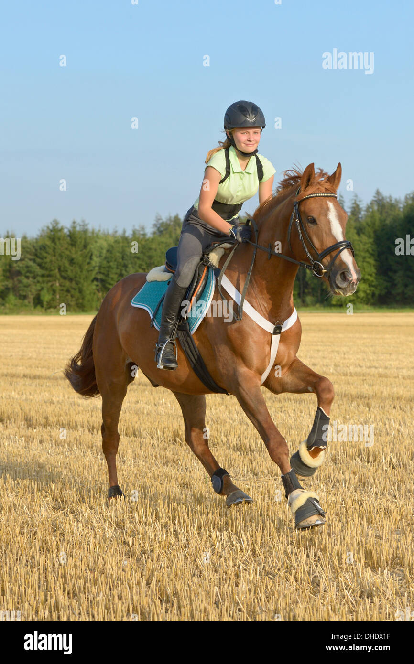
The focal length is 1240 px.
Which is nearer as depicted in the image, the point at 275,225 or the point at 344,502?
the point at 275,225

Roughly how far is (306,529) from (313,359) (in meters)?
32.6

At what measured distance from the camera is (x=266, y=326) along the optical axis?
9.94 meters

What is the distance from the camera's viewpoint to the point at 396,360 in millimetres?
40656

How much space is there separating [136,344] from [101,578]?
457 centimetres

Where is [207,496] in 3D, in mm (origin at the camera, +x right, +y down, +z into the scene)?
(7, 1682, 12656)

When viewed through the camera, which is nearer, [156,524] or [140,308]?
[156,524]

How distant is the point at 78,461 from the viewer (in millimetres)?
15672

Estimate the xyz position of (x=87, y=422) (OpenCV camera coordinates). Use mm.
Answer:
(-2020, 1528, 20906)

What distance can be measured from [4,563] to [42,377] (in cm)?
2533

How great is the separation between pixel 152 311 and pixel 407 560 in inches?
168

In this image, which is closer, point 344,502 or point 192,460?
point 344,502

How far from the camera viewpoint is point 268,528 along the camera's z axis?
1044 centimetres

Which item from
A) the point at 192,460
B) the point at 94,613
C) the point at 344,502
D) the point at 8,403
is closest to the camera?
the point at 94,613

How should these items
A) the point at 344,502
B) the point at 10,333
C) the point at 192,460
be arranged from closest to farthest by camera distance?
1. the point at 344,502
2. the point at 192,460
3. the point at 10,333

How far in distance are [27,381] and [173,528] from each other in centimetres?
2173

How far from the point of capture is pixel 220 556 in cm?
943

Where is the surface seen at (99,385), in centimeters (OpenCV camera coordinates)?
(-124, 62, 1435)

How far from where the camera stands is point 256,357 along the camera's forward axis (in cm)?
984

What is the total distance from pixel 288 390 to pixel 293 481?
1.35m

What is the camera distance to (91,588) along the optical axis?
819 centimetres

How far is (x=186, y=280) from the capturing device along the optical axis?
1092 centimetres

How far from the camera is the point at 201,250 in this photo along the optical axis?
10.9 meters
